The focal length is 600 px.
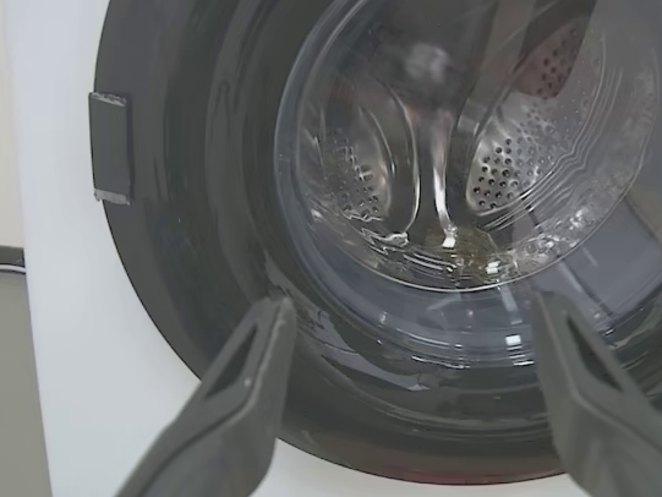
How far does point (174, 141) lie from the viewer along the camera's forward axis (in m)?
0.338

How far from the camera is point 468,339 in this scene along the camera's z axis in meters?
0.419

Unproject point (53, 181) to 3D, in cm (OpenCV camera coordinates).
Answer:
(-15.9, -3.9, 36.4)

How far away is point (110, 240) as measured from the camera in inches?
14.99

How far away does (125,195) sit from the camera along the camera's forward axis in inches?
13.51

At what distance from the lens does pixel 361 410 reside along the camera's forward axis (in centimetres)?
41.9

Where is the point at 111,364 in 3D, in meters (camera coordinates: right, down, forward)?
(-0.148, 0.079, 0.432)

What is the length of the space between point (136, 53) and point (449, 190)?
0.210 meters

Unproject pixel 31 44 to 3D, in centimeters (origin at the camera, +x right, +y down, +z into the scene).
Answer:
(-15.6, -10.7, 32.6)

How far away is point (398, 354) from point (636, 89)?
0.787 ft

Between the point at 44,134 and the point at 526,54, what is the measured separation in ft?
0.933

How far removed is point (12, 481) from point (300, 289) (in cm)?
45.7

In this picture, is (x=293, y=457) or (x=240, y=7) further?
(x=293, y=457)

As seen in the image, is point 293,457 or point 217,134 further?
point 293,457

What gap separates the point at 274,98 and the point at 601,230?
0.248m

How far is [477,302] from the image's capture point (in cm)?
42.2

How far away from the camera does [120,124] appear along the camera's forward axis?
0.325m

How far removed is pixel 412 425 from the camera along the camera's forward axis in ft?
1.384

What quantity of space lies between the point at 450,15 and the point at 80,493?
0.451 metres

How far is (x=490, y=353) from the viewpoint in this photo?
16.39 inches
